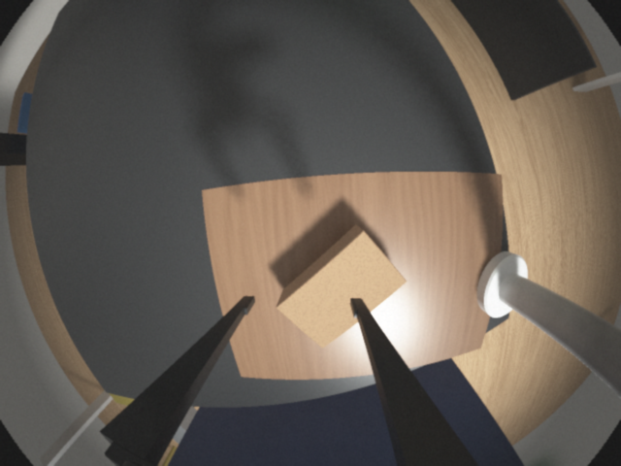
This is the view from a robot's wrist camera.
Is the box @ (337, 285) less than 11 cm from the camera? Return JSON. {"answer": false}
Checking: how far is the spot at (245, 439) from my camera right now (centimetres)? Return JSON. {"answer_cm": 47.8}
I need to know: is the spot at (372, 260) nearer the camera than the spot at (197, 242) is? Return JSON. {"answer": true}
How far apart, point to point, are the spot at (197, 242) and the box @ (337, 285) (centimetres)? Return JSON. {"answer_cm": 16.4}
